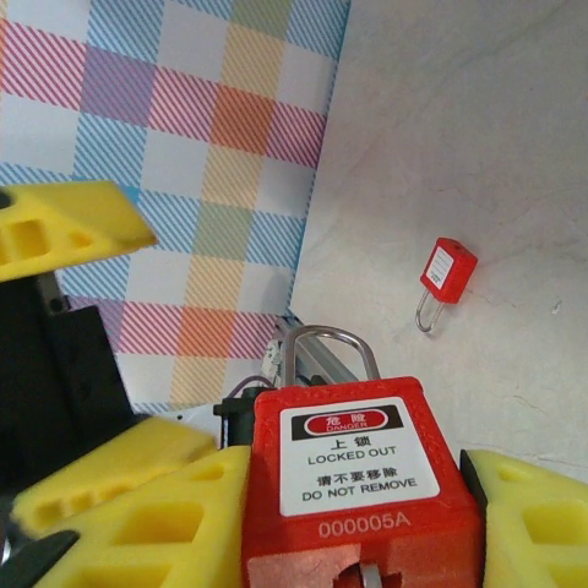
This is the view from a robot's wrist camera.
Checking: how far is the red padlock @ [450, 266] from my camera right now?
Looks like 40.3cm.
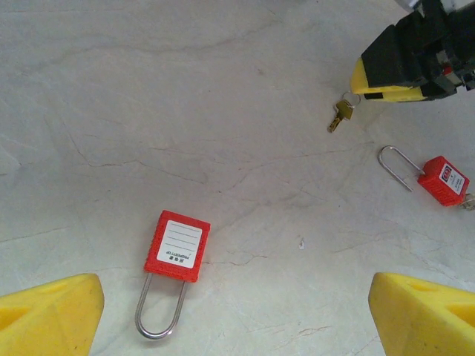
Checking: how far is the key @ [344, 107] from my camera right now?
Looks like 33.5cm.
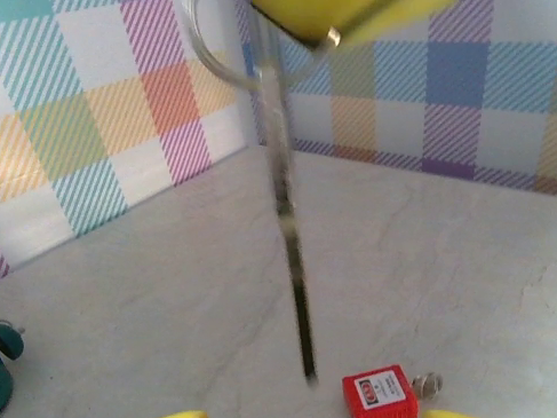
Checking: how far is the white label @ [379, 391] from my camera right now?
Looks like 31.9cm.
